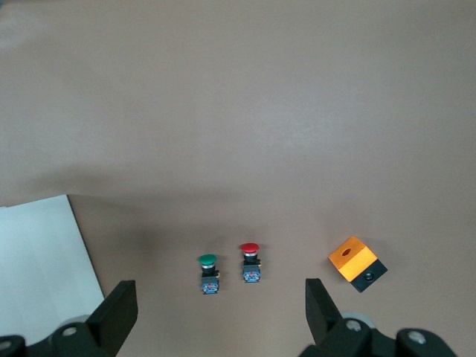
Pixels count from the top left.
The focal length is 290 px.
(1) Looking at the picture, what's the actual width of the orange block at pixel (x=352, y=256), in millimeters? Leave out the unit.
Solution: 71
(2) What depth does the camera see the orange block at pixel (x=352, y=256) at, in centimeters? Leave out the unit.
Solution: 55.7
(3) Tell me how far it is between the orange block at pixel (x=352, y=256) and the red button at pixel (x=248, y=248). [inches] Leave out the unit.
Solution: 8.2
